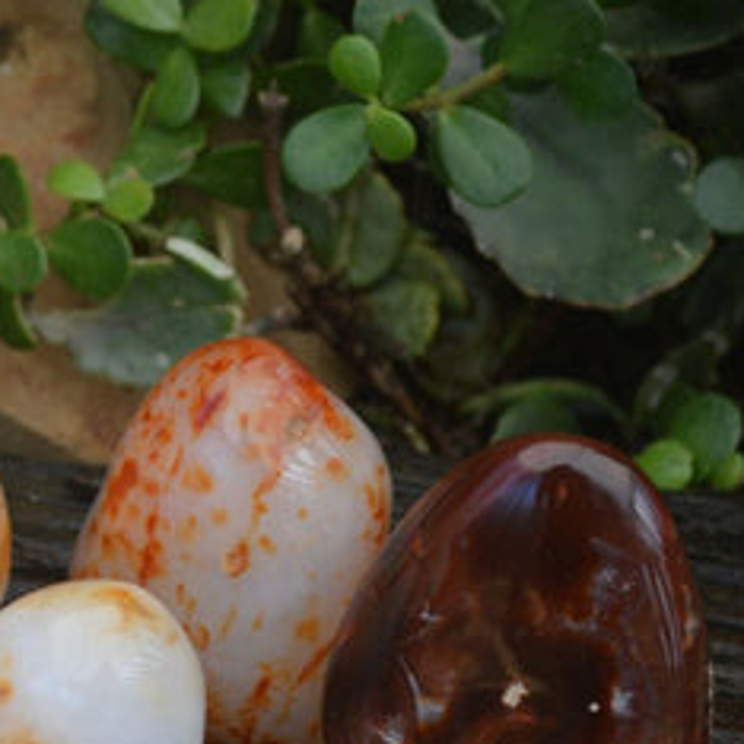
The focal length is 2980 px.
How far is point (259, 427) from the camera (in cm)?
48.6
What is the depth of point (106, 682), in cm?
45.2
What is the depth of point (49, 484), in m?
0.574
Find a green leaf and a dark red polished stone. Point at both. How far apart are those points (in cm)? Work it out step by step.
Green leaf: pixel (596, 208), depth ~ 59.4 cm
Dark red polished stone: pixel (523, 685), depth ~ 46.3 cm
Offset in the image plane ~ 10.1 cm
Depth offset = 59.4 - 46.3 = 13.1 cm
Distance = sqrt(offset in the image plane**2 + depth offset**2) = sqrt(10.1**2 + 13.1**2) = 16.5 cm
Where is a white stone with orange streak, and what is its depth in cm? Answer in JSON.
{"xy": [246, 532], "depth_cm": 48.5}
